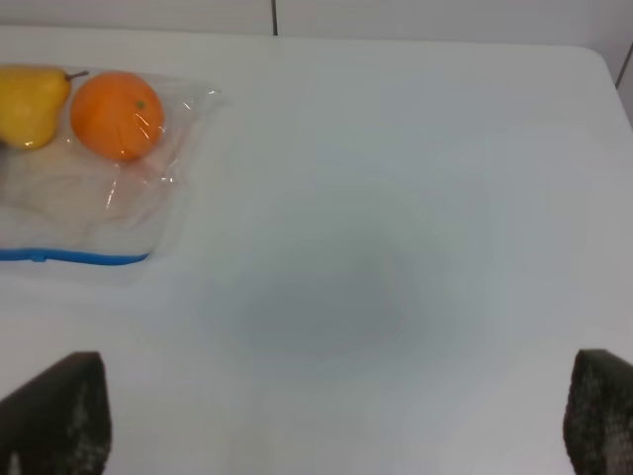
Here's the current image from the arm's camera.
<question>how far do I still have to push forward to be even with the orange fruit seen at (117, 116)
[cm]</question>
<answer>39.8</answer>
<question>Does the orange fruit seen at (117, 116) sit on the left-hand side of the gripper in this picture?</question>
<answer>Yes.</answer>
